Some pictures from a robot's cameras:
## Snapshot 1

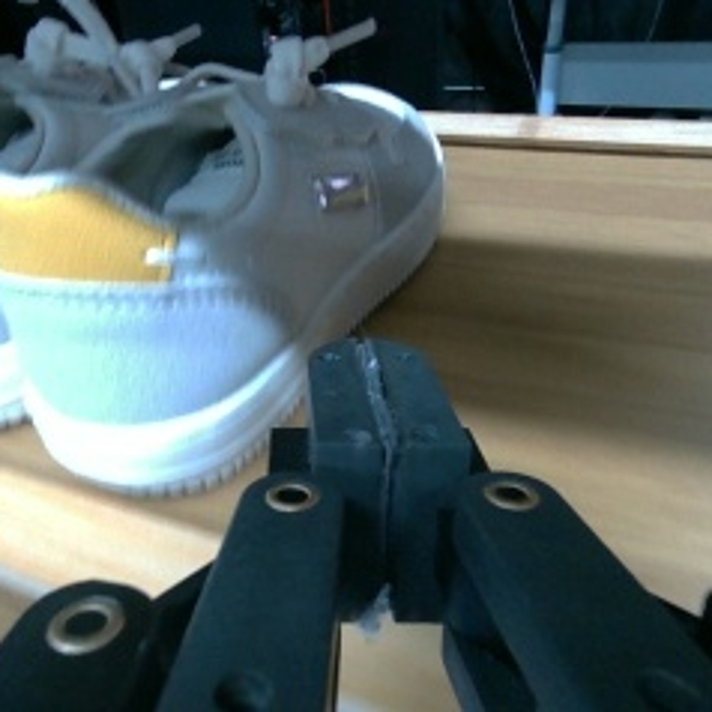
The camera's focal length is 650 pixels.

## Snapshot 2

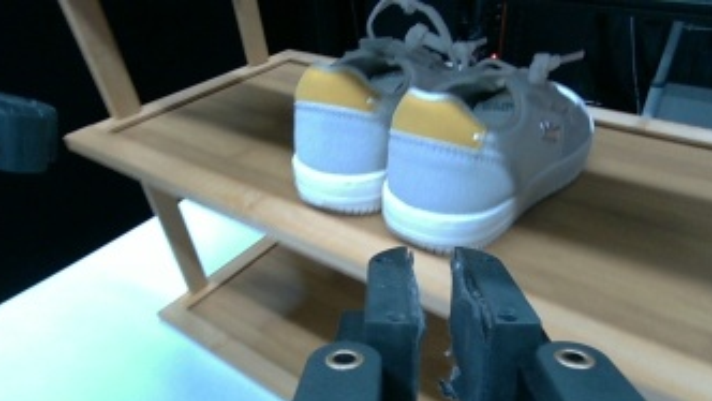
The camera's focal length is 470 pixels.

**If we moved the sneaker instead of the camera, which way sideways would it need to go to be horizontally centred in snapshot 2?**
Left.

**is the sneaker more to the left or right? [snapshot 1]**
Left.

